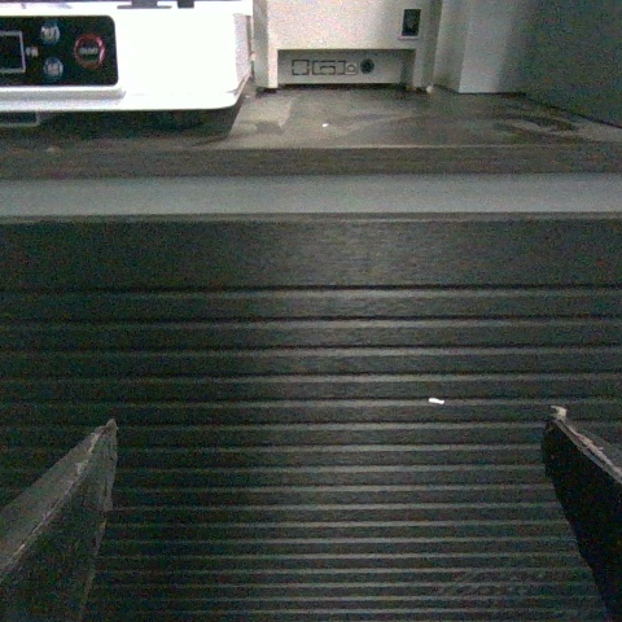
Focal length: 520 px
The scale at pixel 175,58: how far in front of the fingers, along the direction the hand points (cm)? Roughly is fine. 25 centimeters.
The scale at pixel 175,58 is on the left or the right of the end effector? Left.
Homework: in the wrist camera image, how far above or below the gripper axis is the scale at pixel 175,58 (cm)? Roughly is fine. 5 centimeters up.
